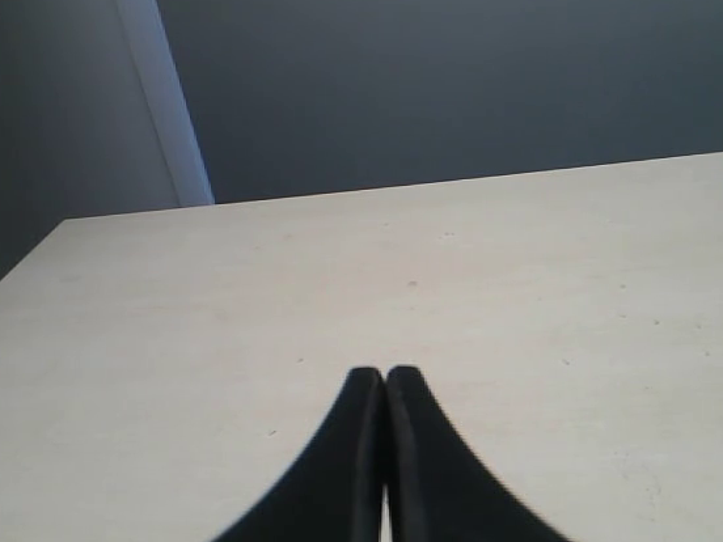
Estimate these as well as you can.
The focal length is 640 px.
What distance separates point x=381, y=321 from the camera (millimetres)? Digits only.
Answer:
495
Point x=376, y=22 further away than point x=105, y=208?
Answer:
nope
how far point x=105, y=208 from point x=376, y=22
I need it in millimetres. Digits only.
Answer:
520
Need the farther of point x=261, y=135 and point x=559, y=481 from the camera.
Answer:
point x=261, y=135
